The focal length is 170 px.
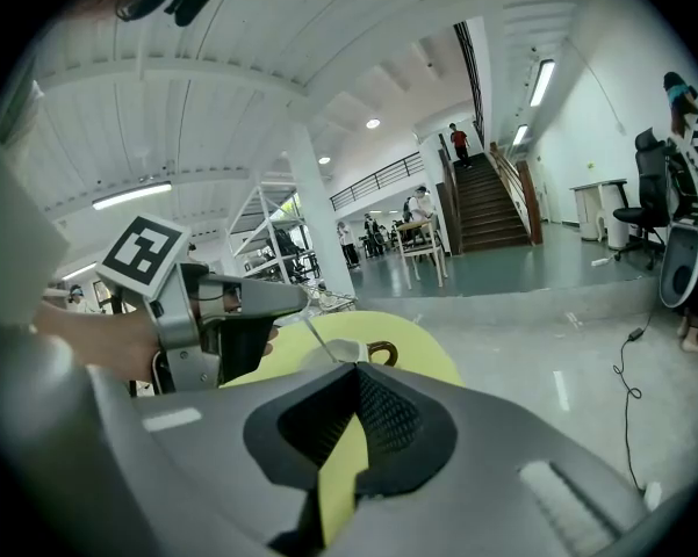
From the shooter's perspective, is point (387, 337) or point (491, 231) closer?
point (387, 337)

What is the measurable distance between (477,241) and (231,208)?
530.2 centimetres

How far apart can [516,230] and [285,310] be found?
3.41 metres

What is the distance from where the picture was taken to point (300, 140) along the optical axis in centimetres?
173.9

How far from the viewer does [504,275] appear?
1.32 meters

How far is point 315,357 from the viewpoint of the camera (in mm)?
220

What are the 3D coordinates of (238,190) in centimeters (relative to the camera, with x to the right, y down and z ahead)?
(-229.8, -180.6, 308.5)

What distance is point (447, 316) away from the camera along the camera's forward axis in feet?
4.72

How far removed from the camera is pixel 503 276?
1313 millimetres

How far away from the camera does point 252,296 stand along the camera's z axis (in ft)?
0.45

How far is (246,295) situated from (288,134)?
245.1 cm

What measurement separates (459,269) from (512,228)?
1483 mm

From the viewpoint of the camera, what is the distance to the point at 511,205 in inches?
89.63

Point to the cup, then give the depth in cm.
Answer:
[344, 353], 22.6 cm

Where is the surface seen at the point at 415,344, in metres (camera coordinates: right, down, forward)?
(0.111, 0.111, 0.274)

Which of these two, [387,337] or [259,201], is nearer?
[387,337]

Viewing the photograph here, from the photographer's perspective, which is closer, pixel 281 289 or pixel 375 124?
pixel 281 289

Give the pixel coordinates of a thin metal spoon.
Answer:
(316,333)

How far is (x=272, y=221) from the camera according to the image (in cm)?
171.0
